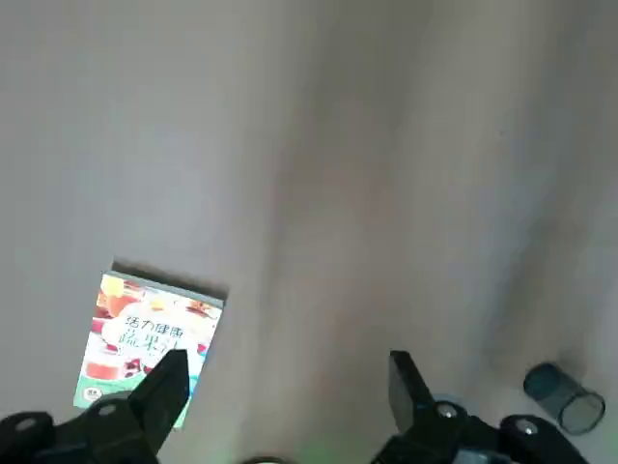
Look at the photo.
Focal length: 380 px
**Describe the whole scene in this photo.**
Two black gripper fingers reach in from the bottom of the view over a plain, pale grey-brown surface. A colorful book or box with Chinese characters and food-like pictures on its cover lies at the lower left, partly hidden by one finger. A small dark, see-through cylinder lies on its side at the lower right.

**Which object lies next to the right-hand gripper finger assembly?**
A small dark, see-through cylinder

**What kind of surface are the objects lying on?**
A plain, smooth grey-brown surface

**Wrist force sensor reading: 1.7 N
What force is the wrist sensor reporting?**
1.7 N

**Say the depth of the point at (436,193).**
601 mm.

